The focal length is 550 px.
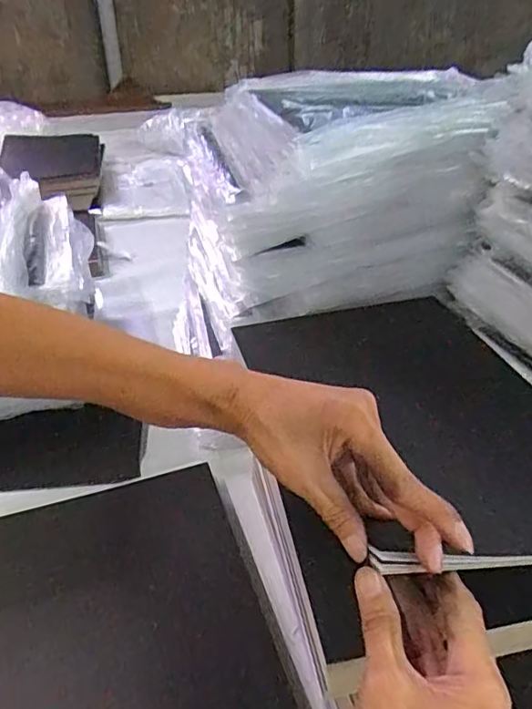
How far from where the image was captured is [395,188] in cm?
62.6

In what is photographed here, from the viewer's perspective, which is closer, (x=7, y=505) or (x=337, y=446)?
(x=337, y=446)

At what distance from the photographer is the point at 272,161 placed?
0.605 meters

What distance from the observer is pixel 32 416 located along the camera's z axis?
0.829 m

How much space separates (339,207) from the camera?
0.615 m

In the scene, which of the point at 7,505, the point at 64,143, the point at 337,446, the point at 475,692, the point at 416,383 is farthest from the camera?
the point at 64,143

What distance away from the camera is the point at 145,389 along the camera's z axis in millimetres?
321

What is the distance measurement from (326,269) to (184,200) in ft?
2.946

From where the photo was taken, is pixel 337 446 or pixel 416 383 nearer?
pixel 337 446

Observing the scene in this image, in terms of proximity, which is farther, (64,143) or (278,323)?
(64,143)

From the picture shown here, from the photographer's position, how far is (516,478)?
0.515m

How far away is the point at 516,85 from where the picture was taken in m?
0.552

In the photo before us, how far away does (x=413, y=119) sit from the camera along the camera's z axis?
2.000ft

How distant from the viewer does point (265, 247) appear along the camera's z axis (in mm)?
627

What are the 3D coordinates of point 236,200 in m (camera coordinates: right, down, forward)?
(-0.032, -0.167, 0.600)

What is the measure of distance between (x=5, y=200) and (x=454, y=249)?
669 millimetres

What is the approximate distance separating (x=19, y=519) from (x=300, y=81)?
0.686m

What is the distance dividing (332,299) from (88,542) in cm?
39.8

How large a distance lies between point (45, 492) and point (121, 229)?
0.909 metres

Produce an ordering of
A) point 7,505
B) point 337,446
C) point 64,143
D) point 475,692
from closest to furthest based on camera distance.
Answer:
point 475,692, point 337,446, point 7,505, point 64,143

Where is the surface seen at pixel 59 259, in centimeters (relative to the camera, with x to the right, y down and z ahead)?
(-30.9, -14.3, 82.5)

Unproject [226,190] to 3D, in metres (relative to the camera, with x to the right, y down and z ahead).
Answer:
(-0.045, -0.185, 0.621)

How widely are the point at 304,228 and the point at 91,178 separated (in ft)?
3.518
